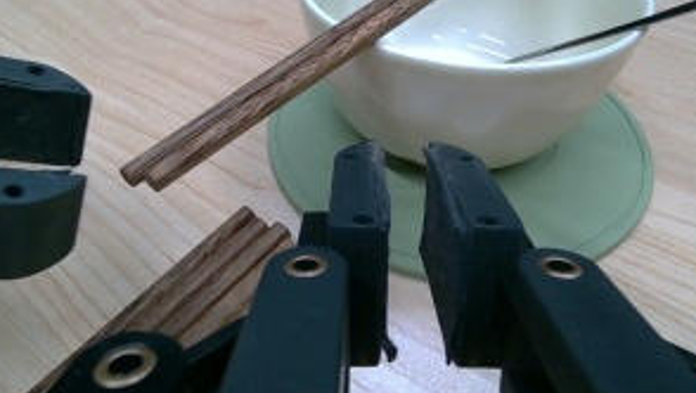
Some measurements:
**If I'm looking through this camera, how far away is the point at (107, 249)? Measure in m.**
About 0.182 m

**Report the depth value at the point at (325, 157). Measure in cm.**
About 20.6 cm

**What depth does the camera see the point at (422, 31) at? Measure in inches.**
About 9.3 in

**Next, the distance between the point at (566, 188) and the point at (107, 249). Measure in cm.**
About 16.9 cm

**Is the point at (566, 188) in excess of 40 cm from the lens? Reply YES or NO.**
NO

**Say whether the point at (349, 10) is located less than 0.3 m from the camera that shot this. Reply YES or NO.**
YES

